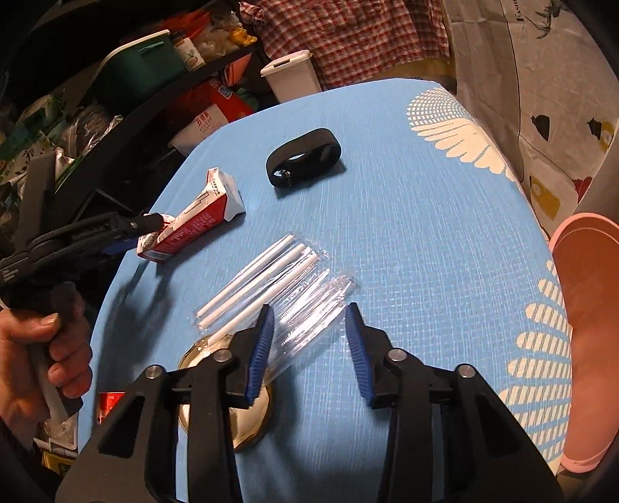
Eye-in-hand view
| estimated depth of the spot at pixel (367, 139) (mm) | 219 |
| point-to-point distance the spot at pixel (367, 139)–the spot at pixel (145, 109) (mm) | 419 |
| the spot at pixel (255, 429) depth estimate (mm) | 99 |
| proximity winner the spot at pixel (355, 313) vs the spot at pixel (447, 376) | spot at pixel (447, 376) |
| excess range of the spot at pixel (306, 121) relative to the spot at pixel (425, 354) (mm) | 193 |
